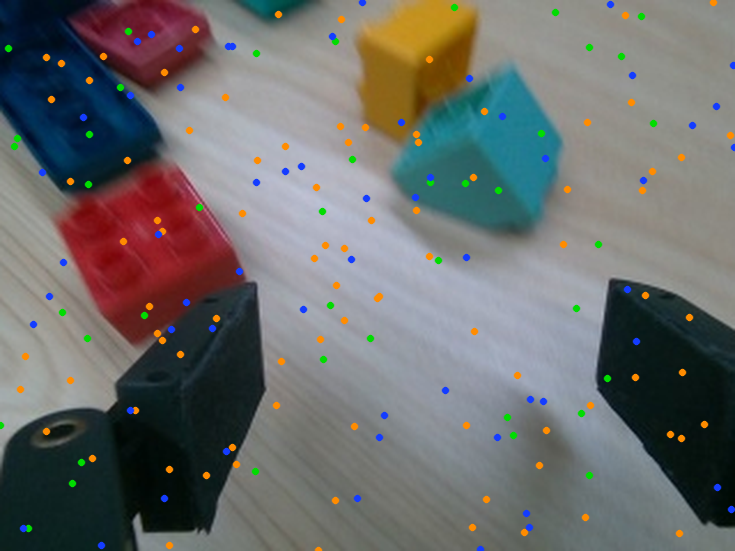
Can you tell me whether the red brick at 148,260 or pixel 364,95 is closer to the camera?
the red brick at 148,260

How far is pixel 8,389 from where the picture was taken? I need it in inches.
around 4.5 inches

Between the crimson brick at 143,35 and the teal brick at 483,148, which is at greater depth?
the crimson brick

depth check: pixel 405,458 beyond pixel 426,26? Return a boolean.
false

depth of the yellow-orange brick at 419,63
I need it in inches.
around 5.1 inches

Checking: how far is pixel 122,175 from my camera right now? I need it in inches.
around 5.8 inches

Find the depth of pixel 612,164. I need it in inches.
around 5.8 inches

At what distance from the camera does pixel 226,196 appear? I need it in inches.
around 5.6 inches

